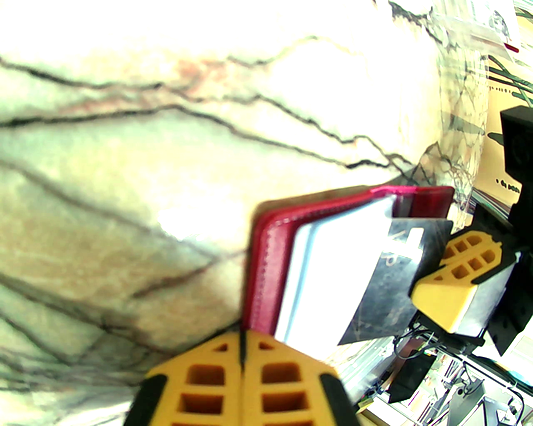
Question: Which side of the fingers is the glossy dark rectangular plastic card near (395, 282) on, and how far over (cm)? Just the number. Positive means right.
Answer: 8.5

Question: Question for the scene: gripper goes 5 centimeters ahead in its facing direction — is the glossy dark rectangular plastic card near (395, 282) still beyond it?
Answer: No

